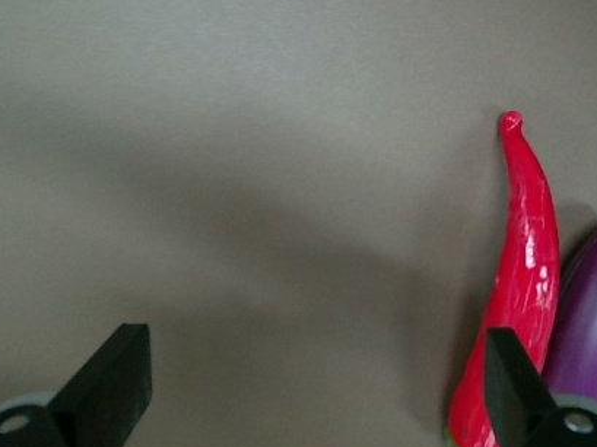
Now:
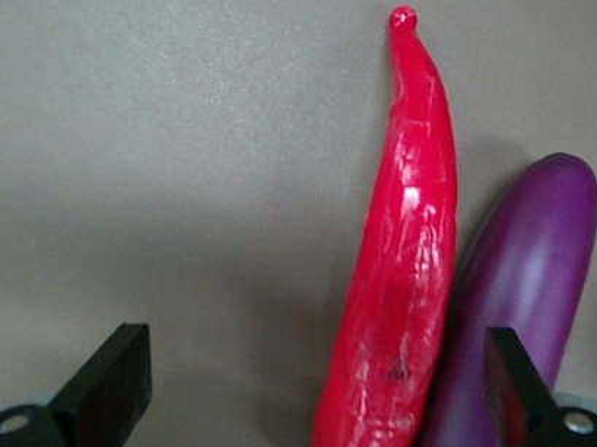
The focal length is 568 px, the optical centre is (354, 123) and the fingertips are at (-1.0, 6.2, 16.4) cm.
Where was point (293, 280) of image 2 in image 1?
[433, 312]
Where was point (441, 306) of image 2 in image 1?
[547, 339]
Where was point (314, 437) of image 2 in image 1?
[453, 419]
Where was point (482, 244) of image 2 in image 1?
[569, 290]
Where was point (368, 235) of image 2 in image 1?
[498, 293]
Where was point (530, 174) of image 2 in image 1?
out of view
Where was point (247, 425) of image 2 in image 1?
[398, 407]
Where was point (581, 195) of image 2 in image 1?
out of view
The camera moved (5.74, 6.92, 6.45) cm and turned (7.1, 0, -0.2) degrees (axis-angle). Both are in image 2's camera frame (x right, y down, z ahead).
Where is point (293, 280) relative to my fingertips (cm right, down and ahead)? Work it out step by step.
In image 1: (433, 312)
Lens distortion: small
Corrected for the turn = (433, 312) rotated by (-7.1, 0, 0.2) degrees = (436, 394)
Parallax in x = 436 − 293 = 143 px
Pixels from centre = 436 − 354 = 82 px
Depth = (focal length × move right − pixels from centre × move ahead) / parallax = (568 × 5.74 − 82 × 6.45) / 143 = (3260.32 − 528.9) / 143 = 2731.42 / 143 = 19.1 cm
Right of the camera = (x − centre x) × depth / focal length = (293 − 354) × 19.1 / 568 = -2.1 cm
Down from the camera = (y − centre y) × depth / focal length = (280 − 123) × 19.1 / 568 = 5.3 cm
Offset = (right, down, depth) − fingertips = (-2.1, 5.3, 19.1) − (-1.0, 6.2, 16.4) = (-1.1, -0.9, 2.7) cm
Would the fingertips close on that exact spot? no
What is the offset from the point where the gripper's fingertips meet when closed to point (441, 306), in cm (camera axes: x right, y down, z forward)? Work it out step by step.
In image 1: (547, 339)
Lens distortion: small
Corrected for the turn = (547, 339) rotated by (-7.1, 0, 0.2) degrees = (557, 425)
Parallax in y = 425 − 306 = 119 px
Pixels from centre = 425 − 123 = 302 px
Depth = (focal length × move down − pixels from centre × move ahead) / parallax = (568 × 6.92 − 302 × 6.45) / 119 = (3930.56 − 1947.9) / 119 = 1982.66 / 119 = 16.7 cm
Right of the camera = (x − centre x) × depth / focal length = (441 − 354) × 16.7 / 568 = 2.6 cm
Down from the camera = (y − centre y) × depth / focal length = (306 − 123) × 16.7 / 568 = 5.4 cm
Offset = (right, down, depth) − fingertips = (2.6, 5.4, 16.7) − (-1.0, 6.2, 16.4) = (3.6, -0.8, 0.3) cm
Would the fingertips close on that exact spot? maybe
